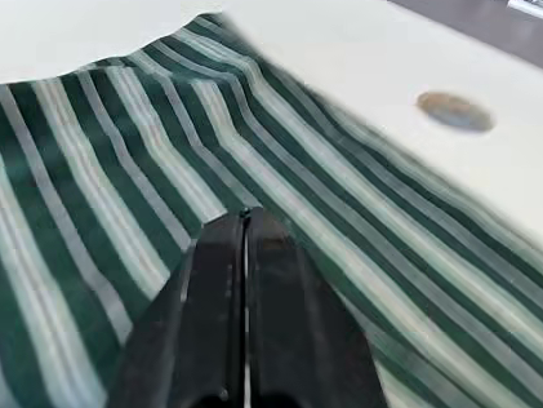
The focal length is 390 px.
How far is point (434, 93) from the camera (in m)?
0.294
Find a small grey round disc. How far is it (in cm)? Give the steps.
Position in the image: (453, 112)
Edge pixels: (419, 97), (493, 125)
Size in pixels = √((493 − 419)² + (125 − 97)²) = 79 px
True size ≈ 5.4 cm
Distance from the camera = focal length × true size ÷ size in pixels = 390 × 5.4 ÷ 79 = 26.7 cm
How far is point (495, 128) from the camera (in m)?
0.272
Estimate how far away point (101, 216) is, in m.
0.172
